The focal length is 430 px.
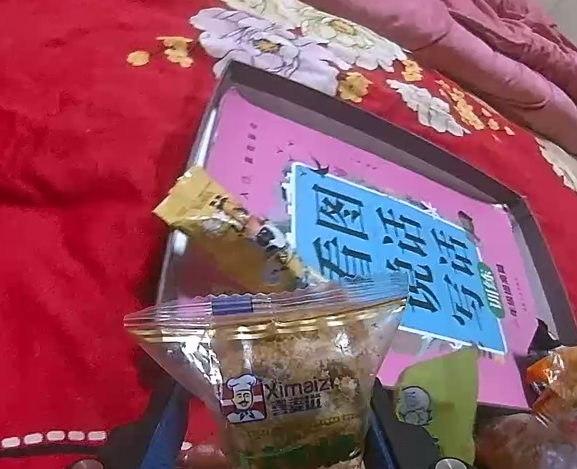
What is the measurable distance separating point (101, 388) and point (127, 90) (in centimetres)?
20.0

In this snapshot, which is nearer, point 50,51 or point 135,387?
point 135,387

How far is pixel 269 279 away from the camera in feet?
0.602

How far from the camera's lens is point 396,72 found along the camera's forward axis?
1.602 ft

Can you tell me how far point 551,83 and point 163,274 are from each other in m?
0.945

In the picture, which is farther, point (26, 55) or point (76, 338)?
point (26, 55)

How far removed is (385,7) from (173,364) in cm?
65.5

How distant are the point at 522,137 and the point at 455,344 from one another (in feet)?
1.498

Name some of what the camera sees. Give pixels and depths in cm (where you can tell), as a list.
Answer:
- yellow candy packet [228, 233]: 17.6 cm
- clear Ximaizi cake packet [283, 392]
- shallow grey box [207, 130]
- green packet [442, 399]

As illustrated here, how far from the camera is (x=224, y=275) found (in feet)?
0.628

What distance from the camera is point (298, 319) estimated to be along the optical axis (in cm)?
9.3

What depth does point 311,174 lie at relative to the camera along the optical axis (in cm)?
29.0

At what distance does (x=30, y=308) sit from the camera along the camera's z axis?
14.7 cm

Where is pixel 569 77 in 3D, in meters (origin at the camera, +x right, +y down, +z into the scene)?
(0.663, -0.389, 0.805)

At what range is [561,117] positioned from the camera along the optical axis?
802mm

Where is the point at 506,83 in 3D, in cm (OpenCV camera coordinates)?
(40.7, -29.2, 69.3)

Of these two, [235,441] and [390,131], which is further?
[390,131]

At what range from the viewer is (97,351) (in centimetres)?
14.9
